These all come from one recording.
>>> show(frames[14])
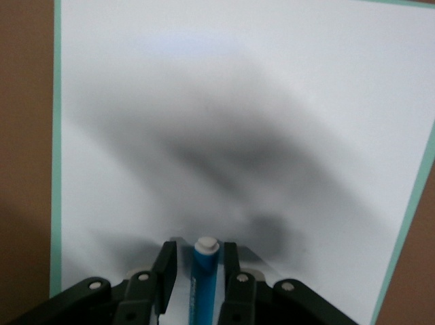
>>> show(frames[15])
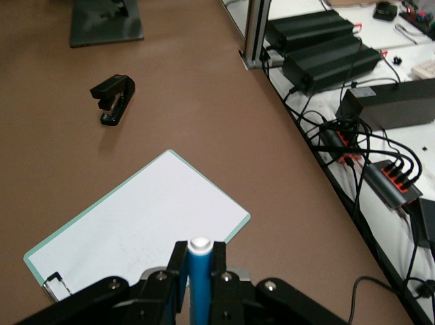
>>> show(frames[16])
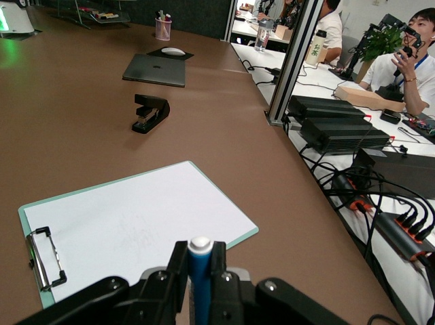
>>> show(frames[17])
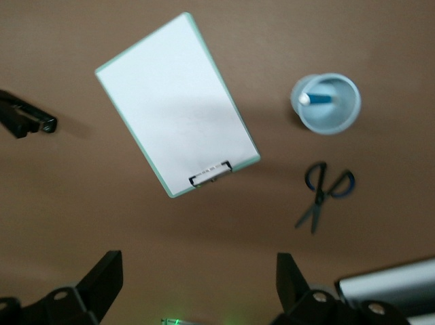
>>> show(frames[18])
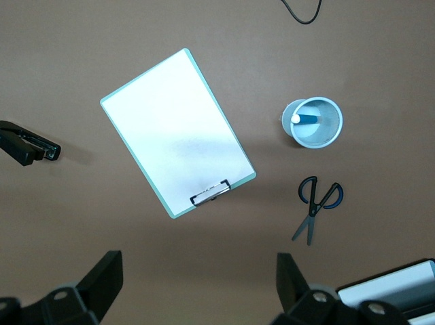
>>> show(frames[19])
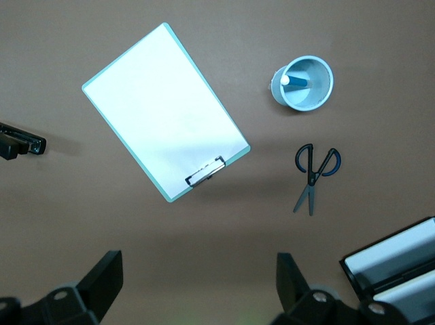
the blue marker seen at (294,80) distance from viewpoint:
44.8 cm
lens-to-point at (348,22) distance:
50.3 cm
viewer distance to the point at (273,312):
65.4 cm
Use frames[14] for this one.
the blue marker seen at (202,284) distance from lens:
15.6 cm
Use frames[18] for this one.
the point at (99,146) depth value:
58.7 cm
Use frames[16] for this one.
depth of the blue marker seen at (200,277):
14.5 cm
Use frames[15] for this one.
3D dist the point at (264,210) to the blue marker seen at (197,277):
34.7 cm
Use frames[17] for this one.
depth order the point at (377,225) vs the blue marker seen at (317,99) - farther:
The point at (377,225)
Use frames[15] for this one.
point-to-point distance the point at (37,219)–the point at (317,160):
54.3 cm
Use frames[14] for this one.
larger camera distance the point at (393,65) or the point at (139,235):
The point at (139,235)
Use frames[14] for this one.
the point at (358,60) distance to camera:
13.8 cm
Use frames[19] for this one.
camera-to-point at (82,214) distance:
60.7 cm
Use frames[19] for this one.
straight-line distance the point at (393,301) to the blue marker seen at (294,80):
45.6 cm
